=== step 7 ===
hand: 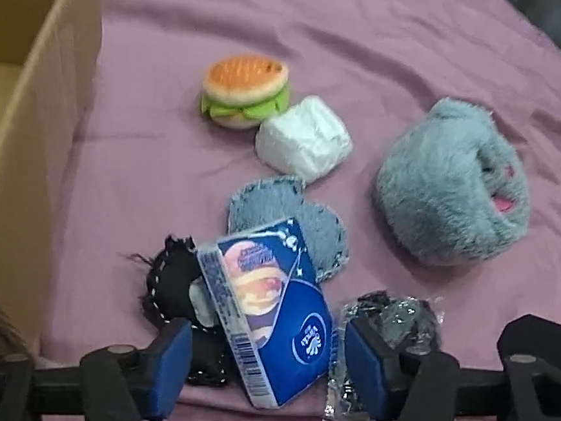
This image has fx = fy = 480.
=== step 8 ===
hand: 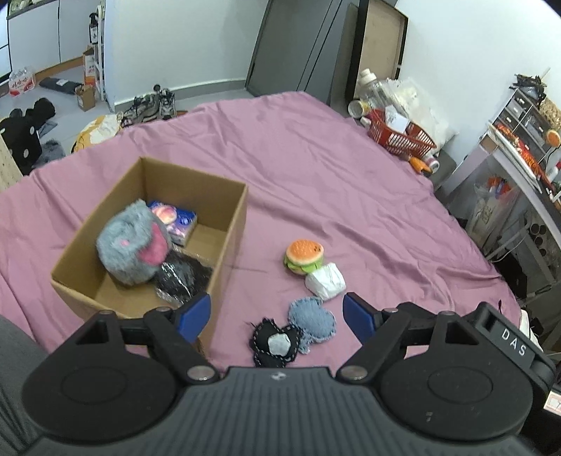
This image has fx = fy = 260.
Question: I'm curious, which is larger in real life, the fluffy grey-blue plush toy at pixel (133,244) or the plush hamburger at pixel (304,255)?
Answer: The fluffy grey-blue plush toy.

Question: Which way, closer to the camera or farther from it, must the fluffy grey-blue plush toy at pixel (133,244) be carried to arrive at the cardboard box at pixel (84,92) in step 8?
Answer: Farther.

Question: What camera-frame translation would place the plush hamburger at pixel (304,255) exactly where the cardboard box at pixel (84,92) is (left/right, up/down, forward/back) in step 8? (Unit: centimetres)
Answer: Left 109.0 cm, then up 80.0 cm, then forward 65.5 cm.

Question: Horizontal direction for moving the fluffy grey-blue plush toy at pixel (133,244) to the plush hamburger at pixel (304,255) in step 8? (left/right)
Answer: Right.

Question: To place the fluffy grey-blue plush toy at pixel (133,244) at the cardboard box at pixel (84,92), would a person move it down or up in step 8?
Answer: Up.

